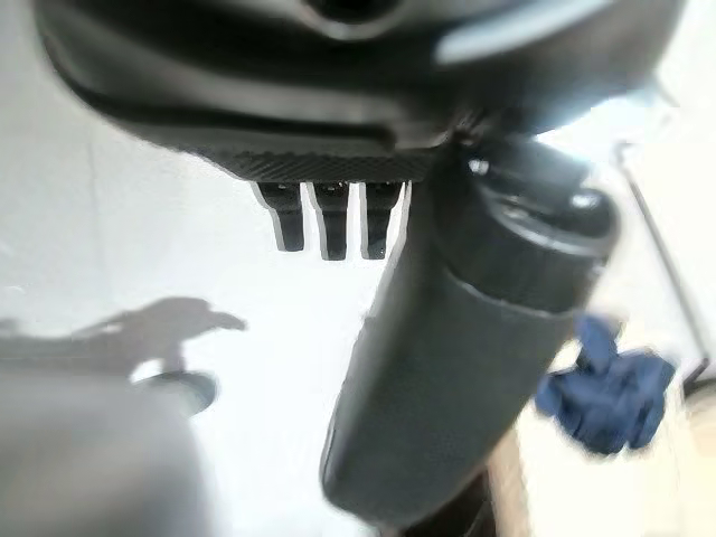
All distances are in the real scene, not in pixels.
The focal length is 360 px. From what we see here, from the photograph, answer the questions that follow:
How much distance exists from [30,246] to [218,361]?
0.985ft

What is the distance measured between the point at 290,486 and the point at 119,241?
0.462 metres

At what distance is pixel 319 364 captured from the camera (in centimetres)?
65.0

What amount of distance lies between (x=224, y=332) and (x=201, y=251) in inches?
5.63

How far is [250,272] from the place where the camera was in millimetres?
644

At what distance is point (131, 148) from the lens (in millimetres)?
608

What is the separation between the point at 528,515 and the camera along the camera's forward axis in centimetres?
38.6

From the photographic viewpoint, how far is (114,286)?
53.9cm

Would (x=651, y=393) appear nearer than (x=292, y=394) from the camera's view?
Yes

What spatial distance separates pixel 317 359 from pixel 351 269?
191mm

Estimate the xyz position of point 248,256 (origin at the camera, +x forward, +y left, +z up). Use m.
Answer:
(0.652, 0.212, 0.012)

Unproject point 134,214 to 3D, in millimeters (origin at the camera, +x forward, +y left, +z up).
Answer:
(581, 371, 79)

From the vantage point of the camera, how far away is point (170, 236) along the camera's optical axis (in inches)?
23.55

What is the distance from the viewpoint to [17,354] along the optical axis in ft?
1.521

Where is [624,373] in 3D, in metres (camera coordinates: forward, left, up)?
(0.422, -0.297, -0.126)

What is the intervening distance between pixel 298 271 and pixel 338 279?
81mm

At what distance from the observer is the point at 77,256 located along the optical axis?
0.527 metres

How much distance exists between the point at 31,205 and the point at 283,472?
53.9cm

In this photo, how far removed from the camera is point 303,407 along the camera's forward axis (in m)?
0.616

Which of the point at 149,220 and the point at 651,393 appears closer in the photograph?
the point at 651,393

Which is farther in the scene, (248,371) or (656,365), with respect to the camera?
(248,371)
